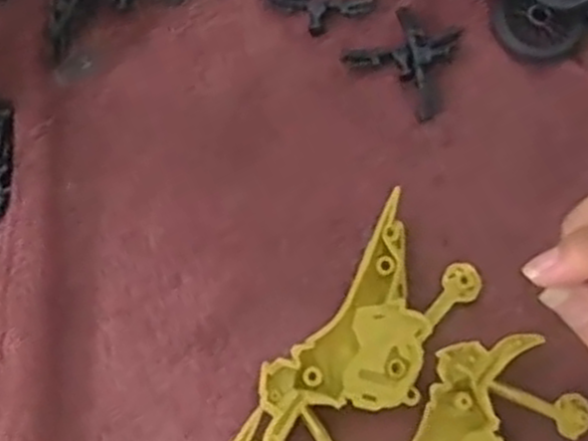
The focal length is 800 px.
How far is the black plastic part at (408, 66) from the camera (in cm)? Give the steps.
Edges: (344, 52), (433, 119)
True span ≈ 4.6 cm
Span in the image = √((433 − 344)² + (119 − 52)²) = 111 px
Depth = focal length × true span ÷ span in the image = 800 × 4.6 ÷ 111 = 33.2 cm
